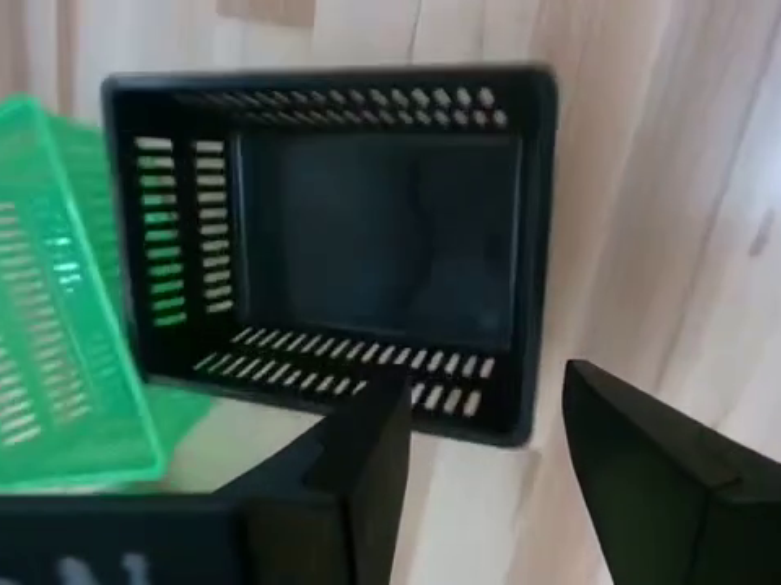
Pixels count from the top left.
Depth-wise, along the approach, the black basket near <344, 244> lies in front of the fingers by 0.13 m.
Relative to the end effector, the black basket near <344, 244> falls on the left.
